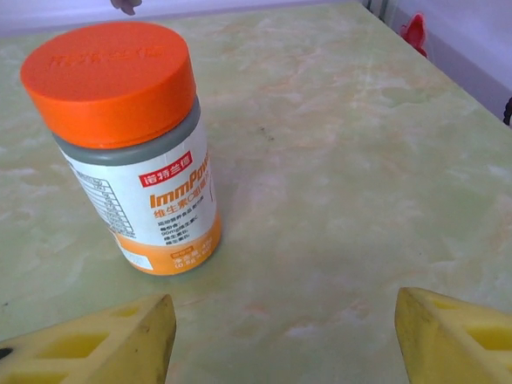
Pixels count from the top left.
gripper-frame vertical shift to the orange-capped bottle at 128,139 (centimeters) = up by 3.8
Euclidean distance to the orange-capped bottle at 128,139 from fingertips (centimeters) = 6.9
